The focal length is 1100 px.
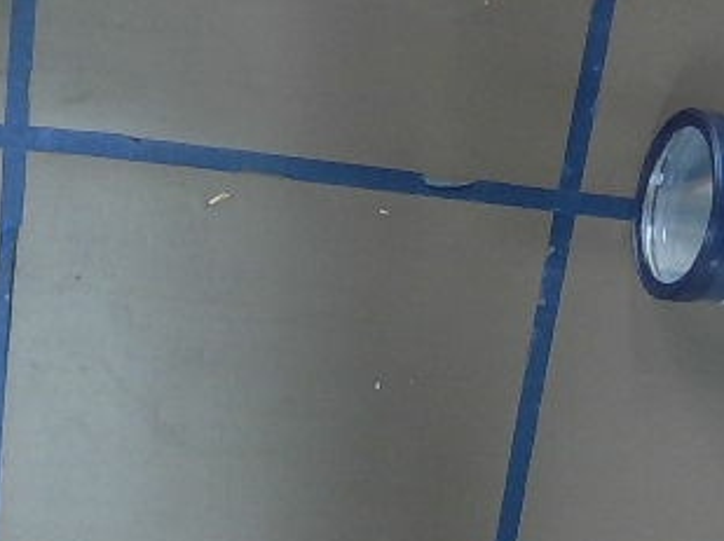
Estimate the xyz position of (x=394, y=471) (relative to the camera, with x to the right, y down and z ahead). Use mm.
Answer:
(15, 92, 500)

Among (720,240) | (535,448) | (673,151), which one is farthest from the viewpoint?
(535,448)

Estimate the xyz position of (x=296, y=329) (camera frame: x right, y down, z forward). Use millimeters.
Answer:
(-29, 26, 483)

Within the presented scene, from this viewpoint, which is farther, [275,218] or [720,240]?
[275,218]

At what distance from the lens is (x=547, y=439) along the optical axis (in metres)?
0.507

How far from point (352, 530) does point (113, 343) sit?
0.140 meters

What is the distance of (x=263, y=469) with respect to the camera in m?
0.492

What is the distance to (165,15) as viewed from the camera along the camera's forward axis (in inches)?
17.85

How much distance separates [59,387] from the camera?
0.474 m

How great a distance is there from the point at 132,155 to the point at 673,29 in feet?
0.775

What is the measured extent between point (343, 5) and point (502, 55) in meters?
0.071

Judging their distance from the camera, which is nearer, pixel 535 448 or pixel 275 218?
pixel 275 218

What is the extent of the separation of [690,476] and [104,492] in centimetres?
27.0

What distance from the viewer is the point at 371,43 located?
0.467 metres

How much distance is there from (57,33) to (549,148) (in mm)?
215

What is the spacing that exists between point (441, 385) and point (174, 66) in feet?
0.599

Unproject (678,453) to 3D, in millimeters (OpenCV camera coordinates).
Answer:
(145, 84, 517)

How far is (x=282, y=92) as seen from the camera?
465 mm

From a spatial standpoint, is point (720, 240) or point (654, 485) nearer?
point (720, 240)

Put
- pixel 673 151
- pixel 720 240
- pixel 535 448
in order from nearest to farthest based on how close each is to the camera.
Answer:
pixel 720 240
pixel 673 151
pixel 535 448

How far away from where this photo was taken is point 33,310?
18.37 inches

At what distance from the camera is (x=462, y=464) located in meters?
0.504

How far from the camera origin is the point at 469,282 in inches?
19.30
